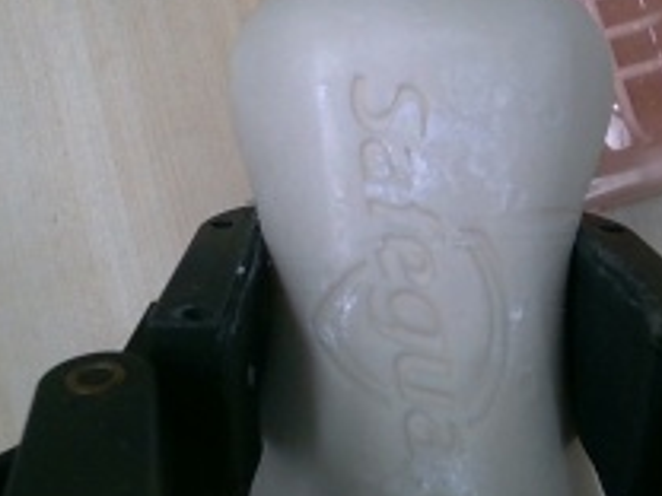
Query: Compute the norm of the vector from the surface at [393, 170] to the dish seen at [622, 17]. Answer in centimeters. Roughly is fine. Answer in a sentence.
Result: As the crow flies, the surface at [393, 170] to the dish seen at [622, 17] is 11 cm.
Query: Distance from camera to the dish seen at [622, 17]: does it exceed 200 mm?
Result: No
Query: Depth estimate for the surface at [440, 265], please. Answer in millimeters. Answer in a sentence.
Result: The surface at [440, 265] sits 74 mm from the camera.
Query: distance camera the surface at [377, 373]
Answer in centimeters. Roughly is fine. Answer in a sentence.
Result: The surface at [377, 373] appears at a camera distance of 7 cm.
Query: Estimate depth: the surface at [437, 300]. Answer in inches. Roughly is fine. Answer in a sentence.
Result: From where the picture was taken, the surface at [437, 300] is about 3 in away.
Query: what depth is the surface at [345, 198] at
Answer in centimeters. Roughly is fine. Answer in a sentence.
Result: The camera sees the surface at [345, 198] at a depth of 7 cm.
